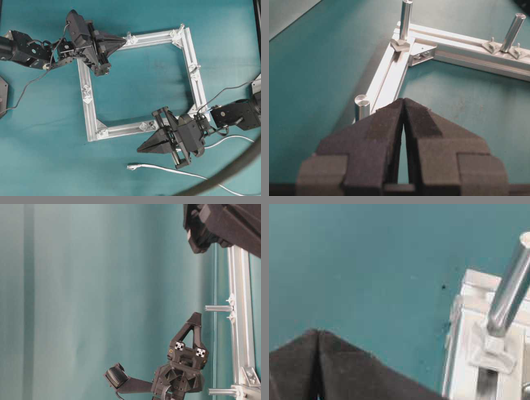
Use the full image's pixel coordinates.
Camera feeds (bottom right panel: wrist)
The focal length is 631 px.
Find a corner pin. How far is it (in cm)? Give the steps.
Position in the image: (519, 283)
Edge pixels: (502, 277), (527, 290)
Size in the image = √((527 - 502)² + (290 - 277)²) = 28 px
Real size ≈ 1.1 cm
Depth = focal length × real size / size in the image = 631 × 1.1 / 28 = 24.8 cm
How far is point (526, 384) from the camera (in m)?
0.277
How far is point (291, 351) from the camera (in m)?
0.127
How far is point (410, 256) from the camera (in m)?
0.351
